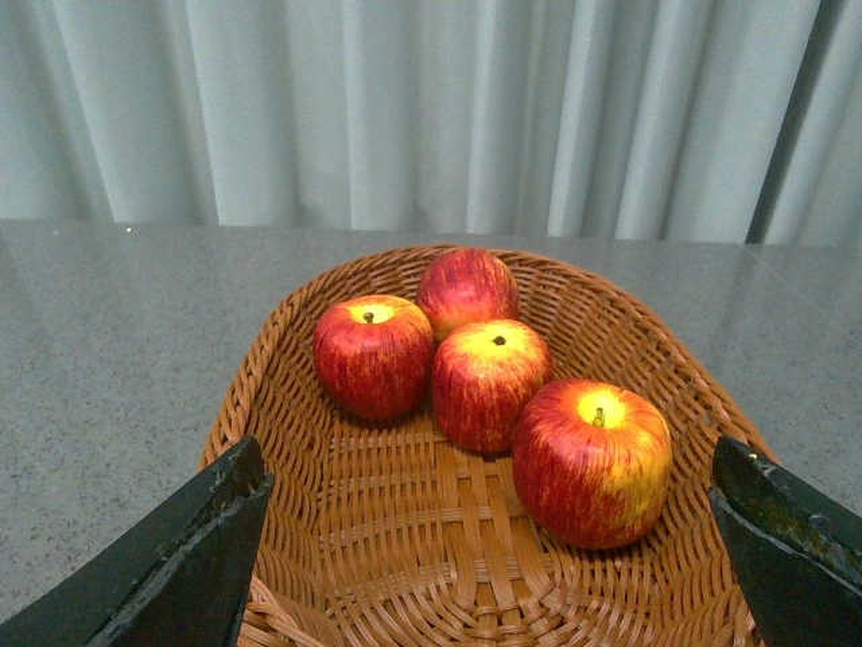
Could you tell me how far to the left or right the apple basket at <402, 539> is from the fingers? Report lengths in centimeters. left: 2.2 centimetres
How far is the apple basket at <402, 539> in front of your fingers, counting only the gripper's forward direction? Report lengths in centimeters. 9.1 centimetres
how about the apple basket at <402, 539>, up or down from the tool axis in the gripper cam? down
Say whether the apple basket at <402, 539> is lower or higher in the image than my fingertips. lower
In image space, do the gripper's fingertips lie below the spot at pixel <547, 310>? yes
